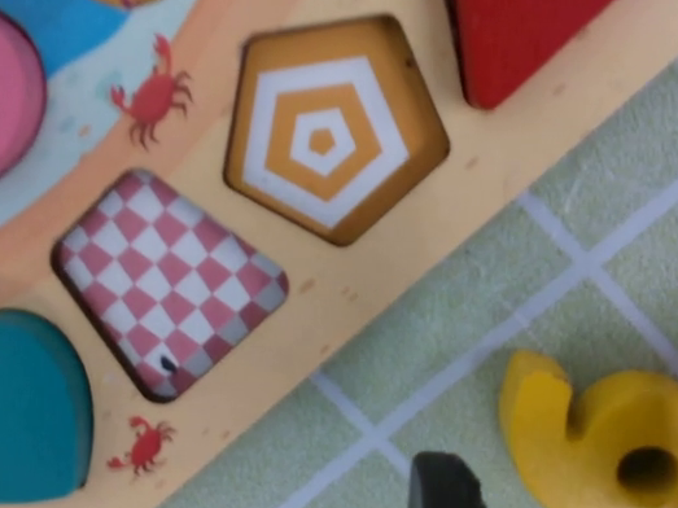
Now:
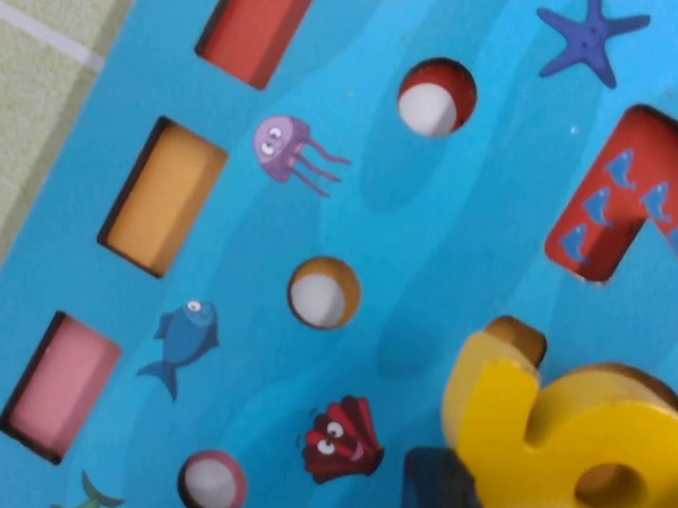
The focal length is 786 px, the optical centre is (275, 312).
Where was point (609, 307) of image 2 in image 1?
out of view
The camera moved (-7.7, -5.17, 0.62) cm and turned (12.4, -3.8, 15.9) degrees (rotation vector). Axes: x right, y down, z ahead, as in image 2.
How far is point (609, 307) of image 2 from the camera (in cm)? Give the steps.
In image 1: out of view, so can't triangulate
Depth by eye ≈ 11.9 cm
